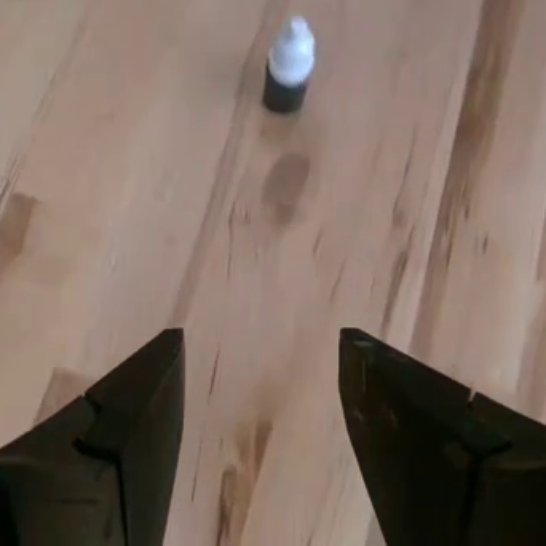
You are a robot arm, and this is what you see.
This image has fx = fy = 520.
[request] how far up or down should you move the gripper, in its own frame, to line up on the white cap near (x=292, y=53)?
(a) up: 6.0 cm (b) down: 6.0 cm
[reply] (a)
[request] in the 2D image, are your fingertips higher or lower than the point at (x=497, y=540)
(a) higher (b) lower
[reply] (a)
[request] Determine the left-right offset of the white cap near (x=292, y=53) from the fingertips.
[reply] Right: 1.8 cm.
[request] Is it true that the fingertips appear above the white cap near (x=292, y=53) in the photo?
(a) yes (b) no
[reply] (b)
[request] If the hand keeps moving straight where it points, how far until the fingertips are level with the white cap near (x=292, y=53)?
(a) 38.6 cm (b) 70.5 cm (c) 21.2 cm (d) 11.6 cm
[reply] (d)
